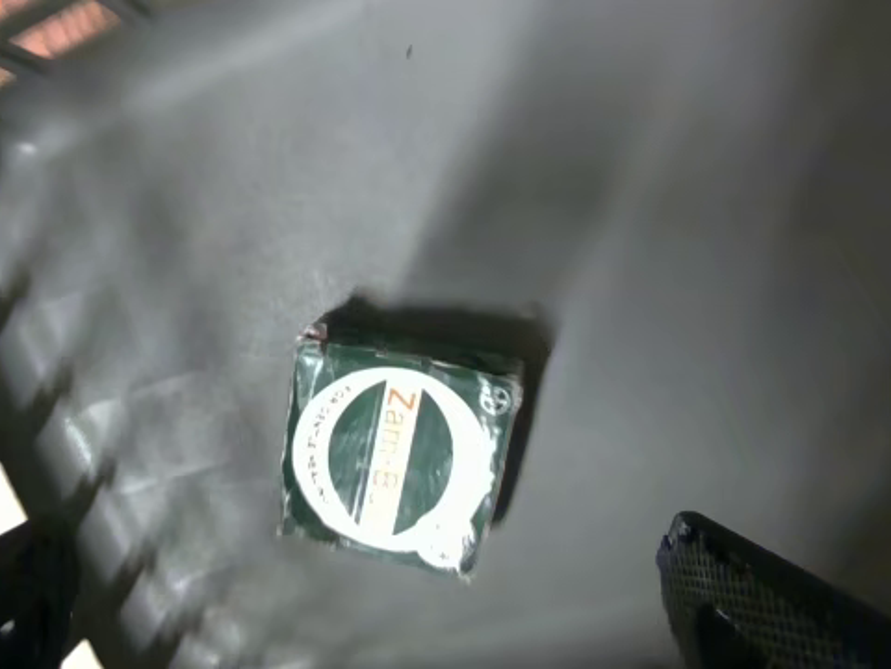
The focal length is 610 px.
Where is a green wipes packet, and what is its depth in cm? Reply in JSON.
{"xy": [405, 406], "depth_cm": 16.3}
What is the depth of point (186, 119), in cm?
17.8
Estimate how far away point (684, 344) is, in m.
0.168
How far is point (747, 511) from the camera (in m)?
0.174
